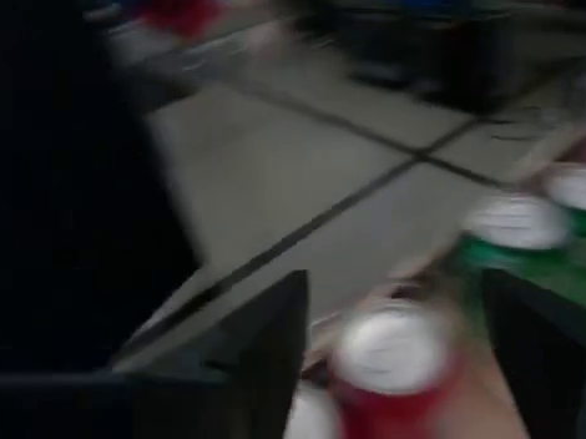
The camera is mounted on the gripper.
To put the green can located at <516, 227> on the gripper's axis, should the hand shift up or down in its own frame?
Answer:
down
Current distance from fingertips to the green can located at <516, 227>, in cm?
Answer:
16.4 centimetres
